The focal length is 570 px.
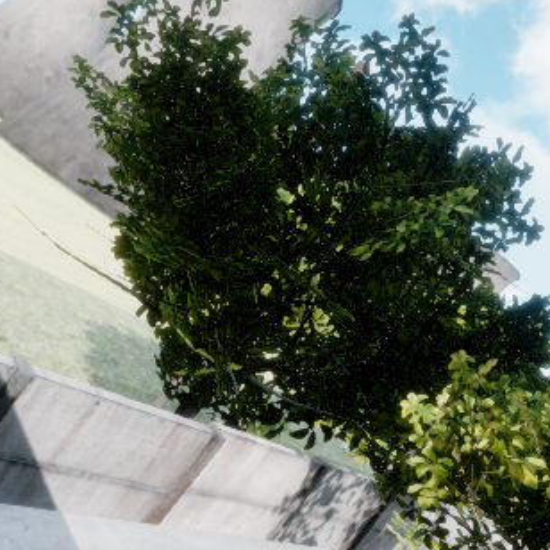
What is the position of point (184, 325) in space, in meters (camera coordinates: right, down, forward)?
(-1.56, 0.85, 9.51)

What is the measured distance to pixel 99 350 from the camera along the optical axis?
19.7 meters

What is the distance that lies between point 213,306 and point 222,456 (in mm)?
3513

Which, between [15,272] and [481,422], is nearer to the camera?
[481,422]

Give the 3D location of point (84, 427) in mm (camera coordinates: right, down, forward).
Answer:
(-1954, 1553, 5605)

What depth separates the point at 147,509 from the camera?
22.6ft

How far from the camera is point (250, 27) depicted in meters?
76.9

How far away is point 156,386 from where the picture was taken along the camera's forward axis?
20507 millimetres

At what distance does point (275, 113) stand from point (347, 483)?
634cm

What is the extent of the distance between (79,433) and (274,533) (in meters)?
4.84

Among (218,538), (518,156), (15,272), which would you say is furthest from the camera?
(15,272)

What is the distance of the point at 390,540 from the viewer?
12491 mm

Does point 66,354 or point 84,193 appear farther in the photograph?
point 84,193

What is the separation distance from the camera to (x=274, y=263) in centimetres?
818

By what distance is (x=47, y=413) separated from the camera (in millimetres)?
5228

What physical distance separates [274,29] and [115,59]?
2207cm

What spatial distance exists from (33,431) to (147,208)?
16.2 feet

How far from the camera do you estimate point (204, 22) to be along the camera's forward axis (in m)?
75.0

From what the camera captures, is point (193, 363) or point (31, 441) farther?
point (193, 363)

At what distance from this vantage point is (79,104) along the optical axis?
71.6 metres

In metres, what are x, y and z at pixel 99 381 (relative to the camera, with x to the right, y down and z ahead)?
(-5.49, 3.28, 17.08)

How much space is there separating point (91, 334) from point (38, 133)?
57546 mm

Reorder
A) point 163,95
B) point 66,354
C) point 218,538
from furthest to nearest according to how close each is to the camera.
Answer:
point 66,354 > point 163,95 > point 218,538
